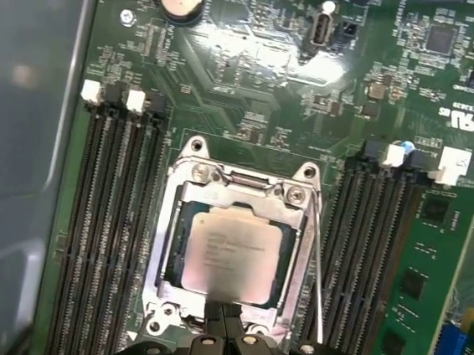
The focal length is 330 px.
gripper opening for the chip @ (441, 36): 1 cm
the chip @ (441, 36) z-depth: 15 cm
